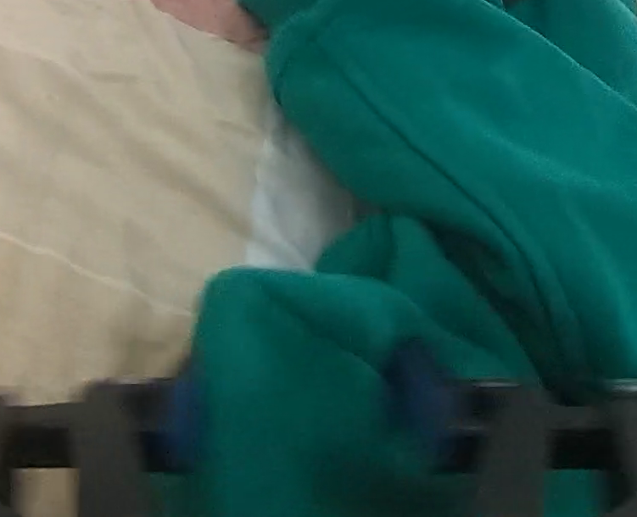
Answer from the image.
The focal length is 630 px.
<question>the depth at the point at (94, 425), in cm? A rough figure will do.</question>
<answer>9 centimetres.</answer>
<question>Work out how far the point at (125, 441) is from the camera's viewpoint. I need it in cm. A rough figure will do.</question>
<answer>8 centimetres.</answer>
<question>Tell me the distance from the camera to the point at (135, 491). I need it in cm. A rough figure will do.</question>
<answer>7 centimetres.</answer>
<question>Say the depth of the point at (131, 461). I need it in cm. A rough figure will do.</question>
<answer>8 centimetres.</answer>
